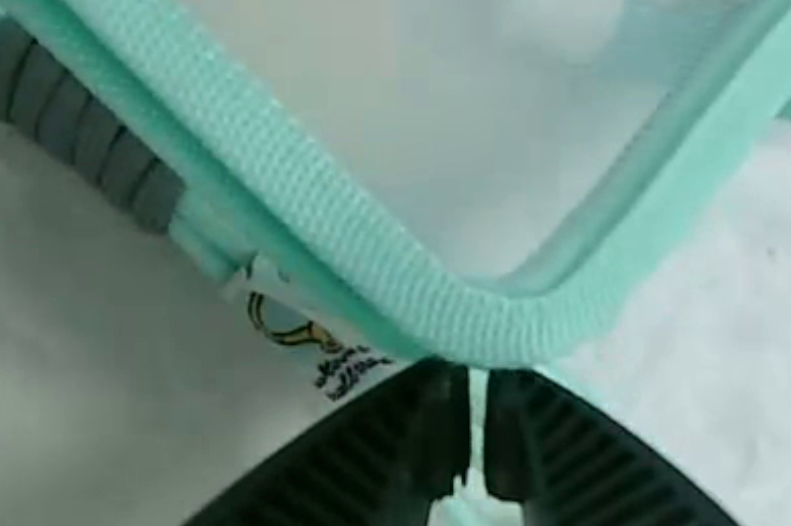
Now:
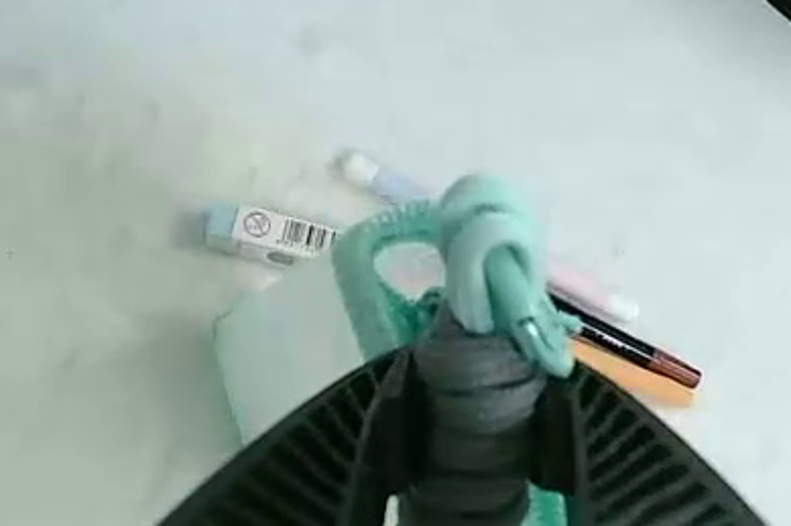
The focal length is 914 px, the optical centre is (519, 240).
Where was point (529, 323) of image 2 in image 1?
moved
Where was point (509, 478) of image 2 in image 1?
moved
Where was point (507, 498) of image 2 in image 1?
moved
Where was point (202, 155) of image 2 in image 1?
out of view
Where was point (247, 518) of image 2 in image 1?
on the gripper
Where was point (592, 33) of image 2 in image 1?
out of view
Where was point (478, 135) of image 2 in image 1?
out of view
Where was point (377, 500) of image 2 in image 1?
on the gripper
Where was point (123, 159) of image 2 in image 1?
out of view
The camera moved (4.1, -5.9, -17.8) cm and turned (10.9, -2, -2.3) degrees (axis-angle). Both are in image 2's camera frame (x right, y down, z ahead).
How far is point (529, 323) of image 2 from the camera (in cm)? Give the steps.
Same point in image 1: it moved, so can't triangulate
Depth ~ 12.9 cm
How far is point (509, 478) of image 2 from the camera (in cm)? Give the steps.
Same point in image 1: it moved, so can't triangulate
Depth ~ 13.0 cm
